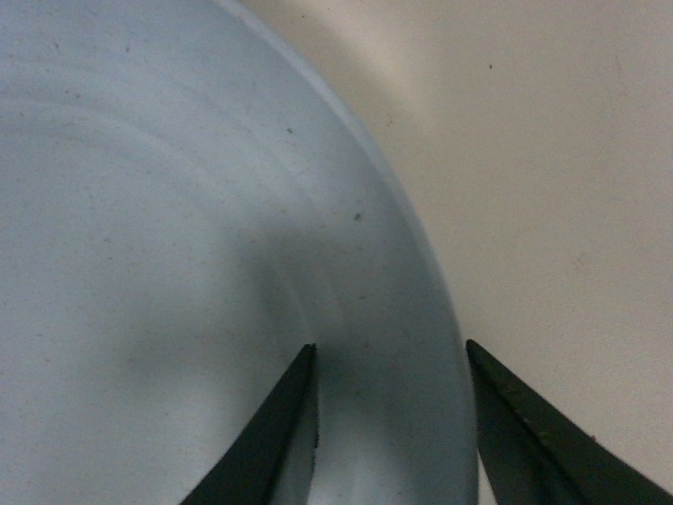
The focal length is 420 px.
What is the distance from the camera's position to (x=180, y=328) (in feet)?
0.332

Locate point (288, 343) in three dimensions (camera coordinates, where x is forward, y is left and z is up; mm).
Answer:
(100, 12, -20)

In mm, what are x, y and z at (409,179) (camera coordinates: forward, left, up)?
(105, -18, 20)

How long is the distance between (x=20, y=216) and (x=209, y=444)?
7.3 centimetres

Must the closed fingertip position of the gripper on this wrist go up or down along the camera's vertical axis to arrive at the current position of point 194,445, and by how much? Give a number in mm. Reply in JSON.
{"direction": "down", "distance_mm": 23}

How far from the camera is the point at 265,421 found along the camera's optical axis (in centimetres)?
7.5

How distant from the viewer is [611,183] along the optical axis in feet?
0.341

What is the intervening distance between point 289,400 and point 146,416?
43 millimetres

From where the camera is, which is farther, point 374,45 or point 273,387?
point 374,45

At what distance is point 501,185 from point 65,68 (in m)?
0.108

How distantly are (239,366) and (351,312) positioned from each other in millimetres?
31

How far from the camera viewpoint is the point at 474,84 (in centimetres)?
10.5

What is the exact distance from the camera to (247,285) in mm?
100

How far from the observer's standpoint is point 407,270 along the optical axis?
0.092 metres

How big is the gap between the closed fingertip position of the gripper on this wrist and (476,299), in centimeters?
3.0

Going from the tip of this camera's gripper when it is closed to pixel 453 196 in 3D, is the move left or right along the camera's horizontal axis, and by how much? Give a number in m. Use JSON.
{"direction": "right", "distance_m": 0.021}

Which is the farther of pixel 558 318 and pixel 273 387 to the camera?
pixel 558 318

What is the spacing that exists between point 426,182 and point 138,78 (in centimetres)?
7.2

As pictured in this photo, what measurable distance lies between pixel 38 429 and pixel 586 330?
5.42 inches

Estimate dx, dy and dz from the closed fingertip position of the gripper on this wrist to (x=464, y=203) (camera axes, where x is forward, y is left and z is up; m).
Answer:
(0.004, -0.024, 0.036)

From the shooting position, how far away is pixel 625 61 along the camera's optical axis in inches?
4.08

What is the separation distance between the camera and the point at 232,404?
0.101m

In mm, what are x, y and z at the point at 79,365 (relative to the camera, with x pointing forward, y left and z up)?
(102, 63, -26)

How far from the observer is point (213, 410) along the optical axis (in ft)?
0.331
